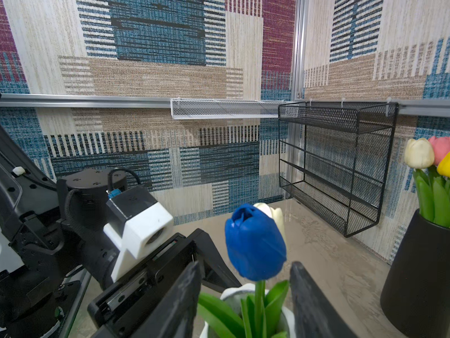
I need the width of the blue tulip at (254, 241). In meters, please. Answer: 0.031 meters
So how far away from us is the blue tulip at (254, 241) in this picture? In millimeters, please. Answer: 97 millimeters
